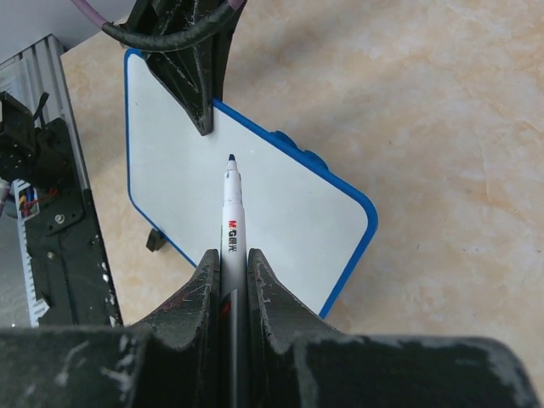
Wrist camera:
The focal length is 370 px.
Are the camera and the spot at (505, 209) separated by more than 81 centimeters? Answer: no
In this picture, how far from the camera is the spot at (368, 136)? In centimeters, please. Answer: That's 46.3 centimeters.
What's the camera depth reading for the spot at (0, 245)? In centimeters, please. Answer: Its depth is about 53.3 centimeters.
